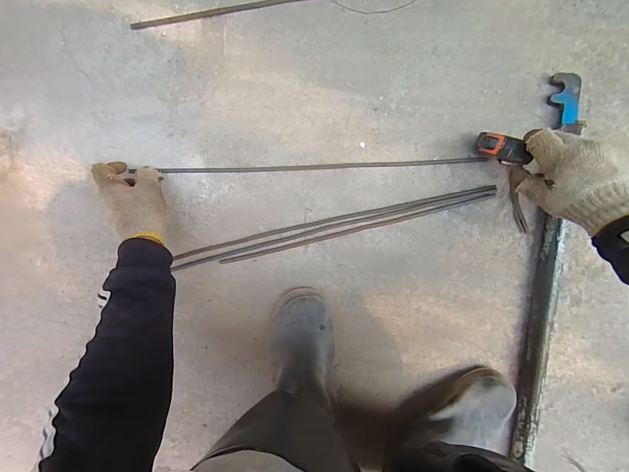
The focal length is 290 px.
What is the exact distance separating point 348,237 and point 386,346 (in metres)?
0.201

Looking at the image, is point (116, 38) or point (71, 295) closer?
point (116, 38)

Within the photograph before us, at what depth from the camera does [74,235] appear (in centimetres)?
51.0

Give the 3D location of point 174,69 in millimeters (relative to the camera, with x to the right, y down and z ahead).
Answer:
(-225, -267, 469)

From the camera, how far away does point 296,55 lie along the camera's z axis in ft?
1.488

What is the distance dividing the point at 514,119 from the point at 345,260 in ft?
1.129

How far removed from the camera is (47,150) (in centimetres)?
49.1

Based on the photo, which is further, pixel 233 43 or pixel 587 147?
pixel 233 43

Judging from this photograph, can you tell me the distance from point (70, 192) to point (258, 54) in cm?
38.9

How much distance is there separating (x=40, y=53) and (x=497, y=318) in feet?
2.860

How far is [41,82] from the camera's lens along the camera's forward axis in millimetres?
479

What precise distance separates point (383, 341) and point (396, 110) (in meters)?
0.379

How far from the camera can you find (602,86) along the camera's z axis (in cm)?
45.2

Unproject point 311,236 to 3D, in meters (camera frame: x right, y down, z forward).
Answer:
(-0.004, 0.001, 0.481)

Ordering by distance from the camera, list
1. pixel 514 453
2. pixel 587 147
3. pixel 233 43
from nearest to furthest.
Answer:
pixel 587 147 → pixel 233 43 → pixel 514 453

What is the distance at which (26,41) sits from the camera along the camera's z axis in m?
0.477

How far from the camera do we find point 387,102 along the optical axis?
17.93 inches

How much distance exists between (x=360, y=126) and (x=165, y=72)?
0.325 metres

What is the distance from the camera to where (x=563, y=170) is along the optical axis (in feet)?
1.101

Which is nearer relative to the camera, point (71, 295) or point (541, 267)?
point (541, 267)

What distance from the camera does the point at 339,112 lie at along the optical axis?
1.502ft

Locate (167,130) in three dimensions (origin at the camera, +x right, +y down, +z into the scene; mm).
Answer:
(-238, -171, 475)

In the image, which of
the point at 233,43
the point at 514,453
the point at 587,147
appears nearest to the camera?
the point at 587,147
